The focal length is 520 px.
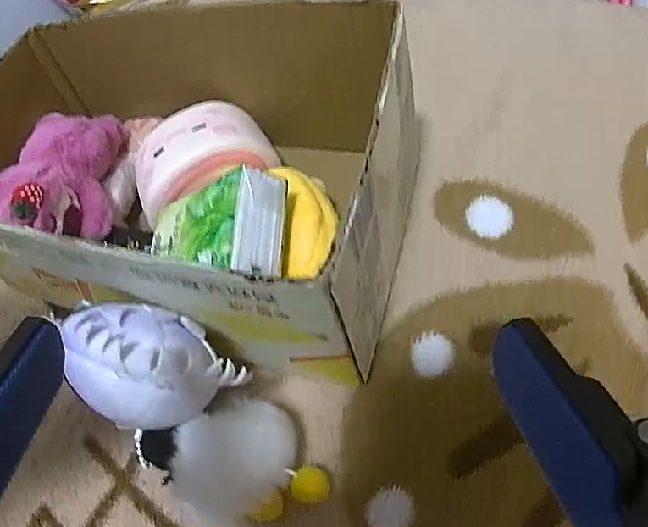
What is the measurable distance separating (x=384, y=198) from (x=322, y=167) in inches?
4.17

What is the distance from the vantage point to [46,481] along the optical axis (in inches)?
9.16

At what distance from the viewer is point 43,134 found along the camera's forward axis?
258 millimetres

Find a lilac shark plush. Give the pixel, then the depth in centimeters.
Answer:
(137,362), 17.0 centimeters

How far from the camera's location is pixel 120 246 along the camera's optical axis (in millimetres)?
269

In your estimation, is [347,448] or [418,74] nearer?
[347,448]

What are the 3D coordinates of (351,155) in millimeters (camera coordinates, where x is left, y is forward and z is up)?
(-17, 306, 64)

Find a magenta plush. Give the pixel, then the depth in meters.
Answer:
[57,175], 0.246 meters

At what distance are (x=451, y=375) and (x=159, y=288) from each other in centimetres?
13.6

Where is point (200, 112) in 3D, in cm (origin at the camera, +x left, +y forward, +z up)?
(6.7, 27.1, 8.2)

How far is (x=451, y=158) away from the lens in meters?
0.304

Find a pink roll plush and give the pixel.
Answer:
[196,141]

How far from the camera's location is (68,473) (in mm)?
235

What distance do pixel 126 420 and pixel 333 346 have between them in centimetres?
8.4

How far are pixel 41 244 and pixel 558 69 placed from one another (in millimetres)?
345

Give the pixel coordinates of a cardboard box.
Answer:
(383, 154)

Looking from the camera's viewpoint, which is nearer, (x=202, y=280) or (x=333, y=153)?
(x=202, y=280)

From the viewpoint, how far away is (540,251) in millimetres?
258

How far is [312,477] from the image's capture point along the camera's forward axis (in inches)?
8.10

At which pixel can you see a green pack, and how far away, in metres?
(209, 222), 0.199 metres

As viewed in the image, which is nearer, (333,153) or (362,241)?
(362,241)

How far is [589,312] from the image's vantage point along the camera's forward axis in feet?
0.770

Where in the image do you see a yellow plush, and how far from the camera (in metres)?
(311, 218), 0.220 metres
